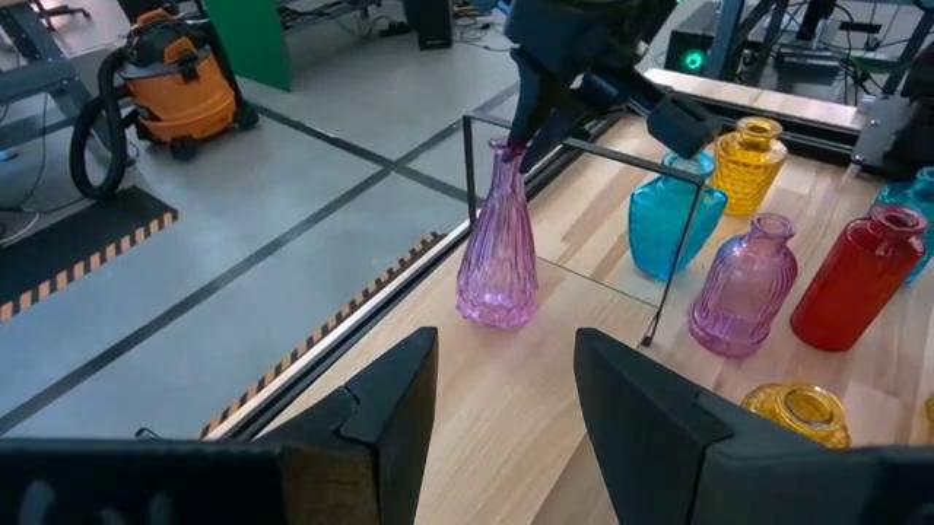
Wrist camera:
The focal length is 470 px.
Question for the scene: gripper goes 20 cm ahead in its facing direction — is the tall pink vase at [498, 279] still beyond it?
Yep

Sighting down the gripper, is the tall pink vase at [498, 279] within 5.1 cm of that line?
Nope

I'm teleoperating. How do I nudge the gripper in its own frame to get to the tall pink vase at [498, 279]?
Right: 1.2 cm, down: 8.6 cm, forward: 26.3 cm

